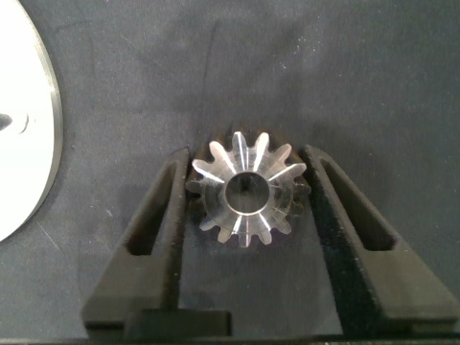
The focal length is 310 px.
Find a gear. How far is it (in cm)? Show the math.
Pixel: (247, 188)
Edges: (221, 242), (268, 136)
Size in the image = √((268 - 221)² + (242 - 136)²) = 116 px
True size ≈ 4.1 cm
Distance = focal length · true size / size in the image = 310 · 4.1 / 116 = 11.0 cm
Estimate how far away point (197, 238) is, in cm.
13.8
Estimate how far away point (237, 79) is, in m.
0.117
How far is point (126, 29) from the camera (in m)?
0.113
